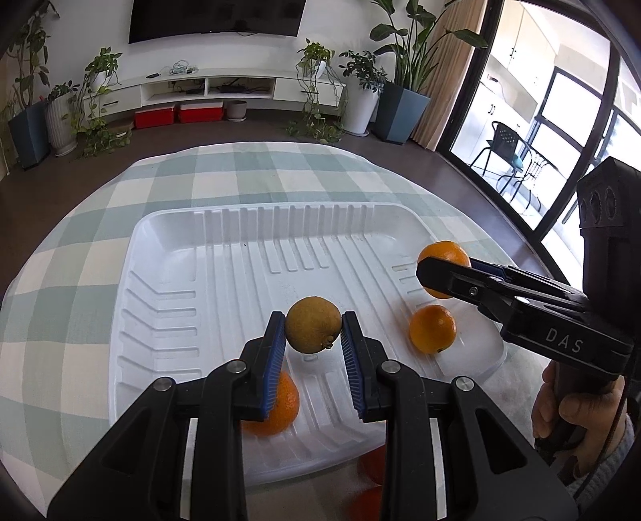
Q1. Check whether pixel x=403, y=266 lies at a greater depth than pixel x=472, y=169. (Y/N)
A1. N.

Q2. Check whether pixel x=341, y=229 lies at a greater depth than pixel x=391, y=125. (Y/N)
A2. N.

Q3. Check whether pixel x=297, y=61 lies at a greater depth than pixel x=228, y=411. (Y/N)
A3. Y.

